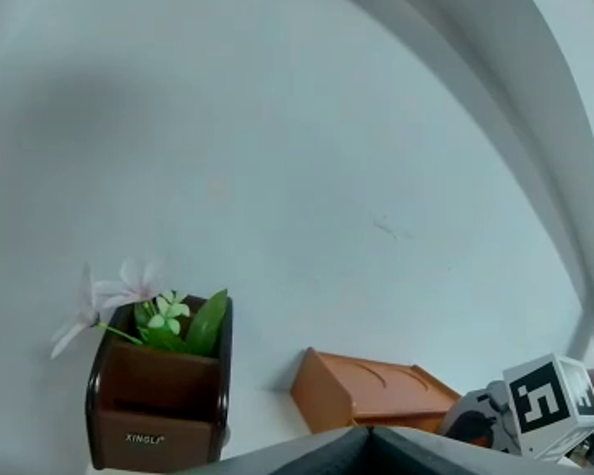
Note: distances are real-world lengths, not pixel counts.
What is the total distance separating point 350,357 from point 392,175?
0.303m

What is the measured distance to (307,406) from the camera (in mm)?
287

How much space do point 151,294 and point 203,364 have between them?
7.1 centimetres

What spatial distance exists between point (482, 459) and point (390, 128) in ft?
1.377

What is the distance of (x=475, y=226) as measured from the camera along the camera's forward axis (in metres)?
0.451

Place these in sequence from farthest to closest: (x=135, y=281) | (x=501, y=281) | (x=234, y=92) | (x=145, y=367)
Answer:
(x=501, y=281)
(x=234, y=92)
(x=135, y=281)
(x=145, y=367)

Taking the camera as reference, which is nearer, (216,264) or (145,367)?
(145,367)

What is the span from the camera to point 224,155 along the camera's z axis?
1.018 feet

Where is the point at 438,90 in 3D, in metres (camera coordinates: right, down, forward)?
(0.234, -0.284, 0.402)

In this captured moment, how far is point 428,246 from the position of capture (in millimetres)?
411

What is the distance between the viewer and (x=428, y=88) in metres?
0.395

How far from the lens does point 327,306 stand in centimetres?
35.5

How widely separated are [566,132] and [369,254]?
641 mm

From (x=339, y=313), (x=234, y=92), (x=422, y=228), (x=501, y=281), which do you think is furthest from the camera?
(x=501, y=281)

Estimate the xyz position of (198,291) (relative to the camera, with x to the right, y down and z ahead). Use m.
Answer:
(-0.120, 0.060, 0.302)

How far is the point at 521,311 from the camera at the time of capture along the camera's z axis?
56.1 cm

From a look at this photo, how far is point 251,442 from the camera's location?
0.219 meters

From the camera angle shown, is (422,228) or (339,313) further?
(422,228)

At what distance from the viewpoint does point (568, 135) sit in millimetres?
418

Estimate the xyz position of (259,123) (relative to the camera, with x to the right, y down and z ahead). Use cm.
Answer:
(-4.9, -13.9, 32.0)

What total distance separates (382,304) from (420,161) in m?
0.252

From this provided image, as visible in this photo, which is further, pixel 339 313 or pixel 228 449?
pixel 339 313

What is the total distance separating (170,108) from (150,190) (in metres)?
0.094
